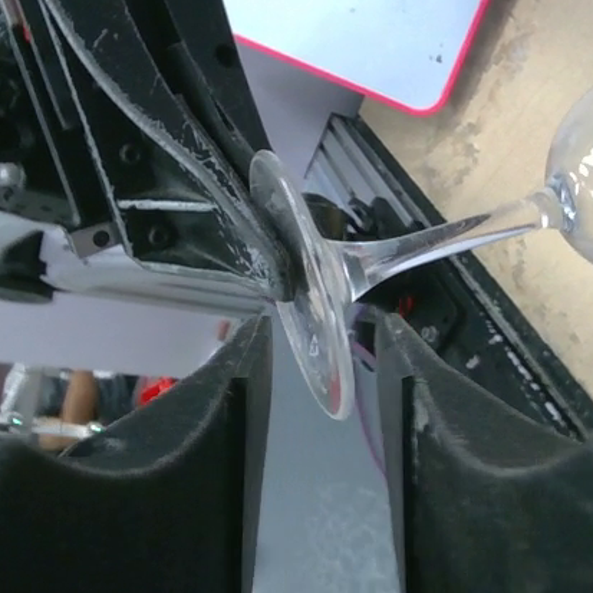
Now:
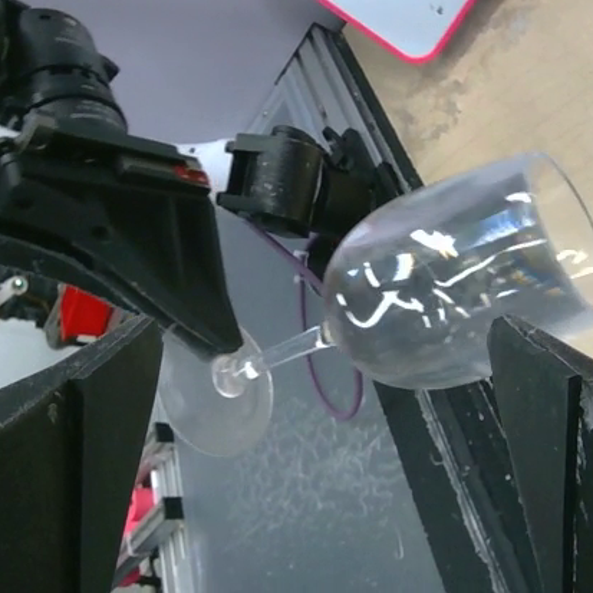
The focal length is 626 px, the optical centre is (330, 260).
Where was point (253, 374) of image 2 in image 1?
hidden
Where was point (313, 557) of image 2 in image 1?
out of view
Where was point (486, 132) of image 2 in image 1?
[507, 162]
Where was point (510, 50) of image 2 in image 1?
[515, 79]
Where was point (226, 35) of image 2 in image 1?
hidden
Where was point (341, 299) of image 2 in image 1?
moved
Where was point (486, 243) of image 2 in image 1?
moved
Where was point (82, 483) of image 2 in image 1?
on the gripper
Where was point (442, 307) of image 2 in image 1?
moved
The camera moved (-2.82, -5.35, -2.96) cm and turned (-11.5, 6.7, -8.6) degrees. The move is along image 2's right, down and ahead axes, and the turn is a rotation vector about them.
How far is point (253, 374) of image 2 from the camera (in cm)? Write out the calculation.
Match in image 1: hidden, so can't triangulate
Depth ≈ 28.4 cm
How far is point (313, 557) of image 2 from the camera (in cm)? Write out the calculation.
Match in image 1: out of view, so can't triangulate
Depth ≈ 57.9 cm
